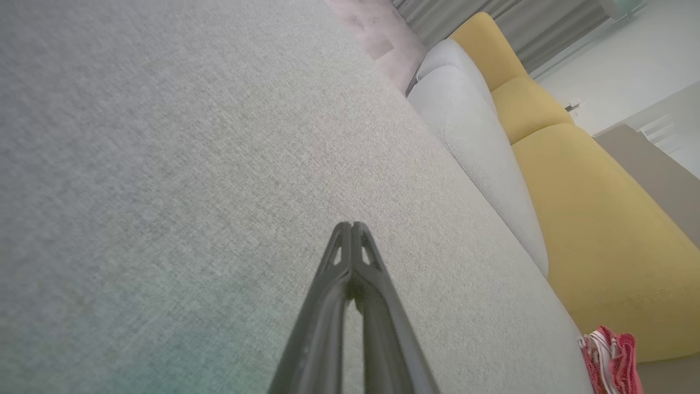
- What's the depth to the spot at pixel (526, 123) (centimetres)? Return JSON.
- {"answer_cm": 155.6}
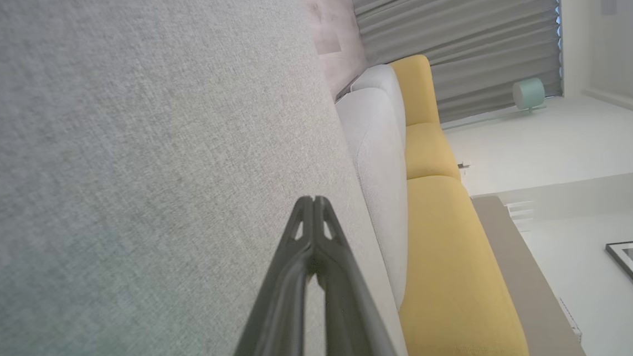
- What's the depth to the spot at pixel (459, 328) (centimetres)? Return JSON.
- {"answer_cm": 77.0}
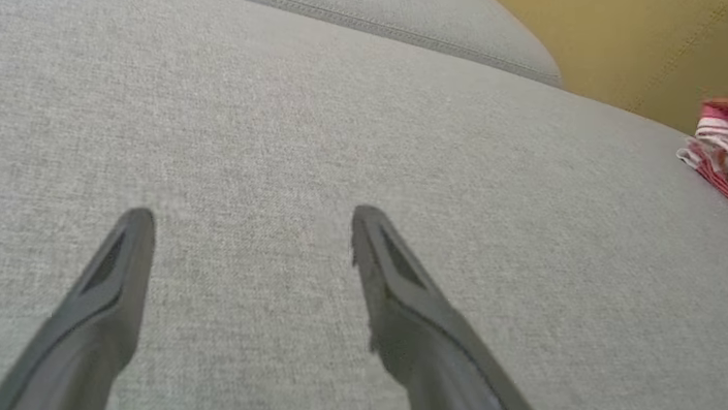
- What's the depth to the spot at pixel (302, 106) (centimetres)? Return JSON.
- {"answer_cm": 23.2}
